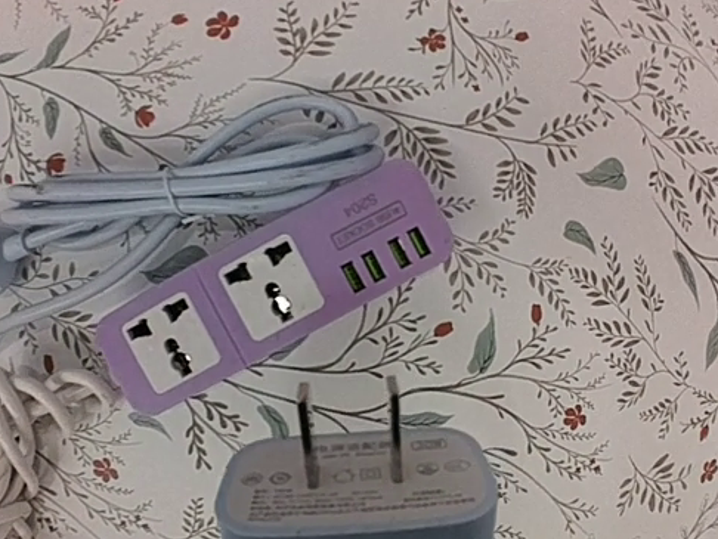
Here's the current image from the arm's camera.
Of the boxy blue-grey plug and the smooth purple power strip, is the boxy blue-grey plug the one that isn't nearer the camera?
no

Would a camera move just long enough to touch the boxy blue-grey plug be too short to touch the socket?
yes

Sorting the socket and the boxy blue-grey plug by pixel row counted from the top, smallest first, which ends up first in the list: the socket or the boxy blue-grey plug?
the socket

